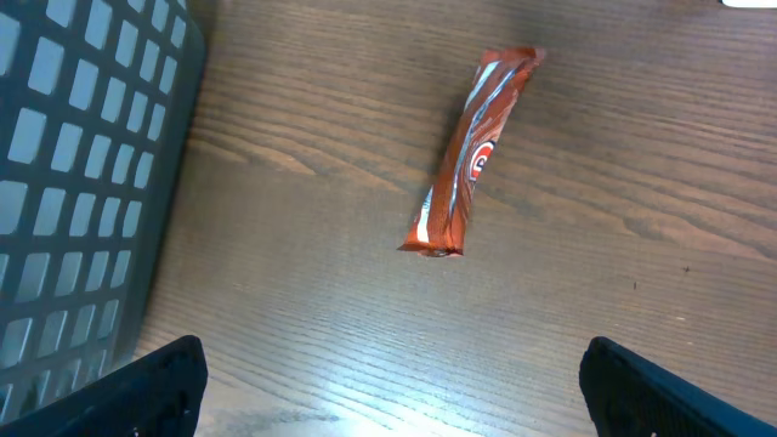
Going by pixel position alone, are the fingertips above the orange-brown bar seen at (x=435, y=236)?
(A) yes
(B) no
(B)
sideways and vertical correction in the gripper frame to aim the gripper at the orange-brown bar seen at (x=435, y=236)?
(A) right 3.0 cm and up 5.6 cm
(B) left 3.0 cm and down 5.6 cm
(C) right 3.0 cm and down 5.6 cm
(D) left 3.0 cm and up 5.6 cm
(C)
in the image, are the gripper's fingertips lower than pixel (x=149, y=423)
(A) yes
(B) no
(B)
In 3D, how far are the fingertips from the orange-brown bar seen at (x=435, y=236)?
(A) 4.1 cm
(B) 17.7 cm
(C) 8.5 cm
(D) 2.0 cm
(B)
